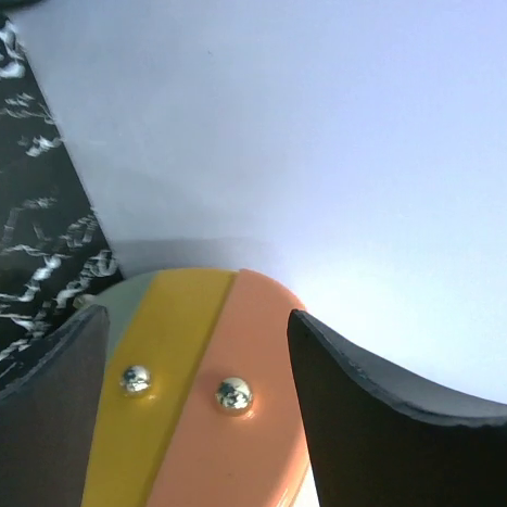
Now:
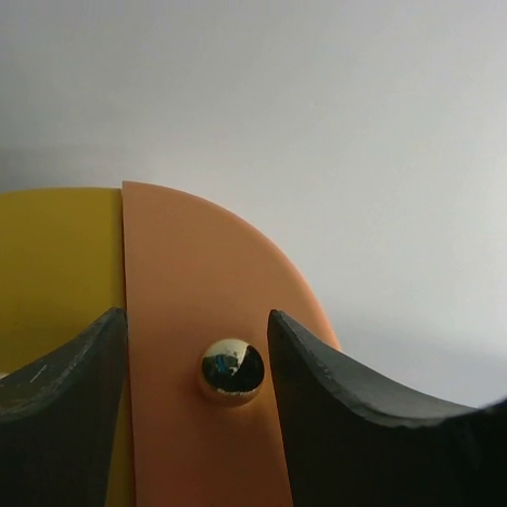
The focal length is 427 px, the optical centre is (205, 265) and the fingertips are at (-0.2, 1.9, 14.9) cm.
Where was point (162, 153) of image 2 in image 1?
[285, 248]
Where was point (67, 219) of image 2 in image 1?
[199, 292]
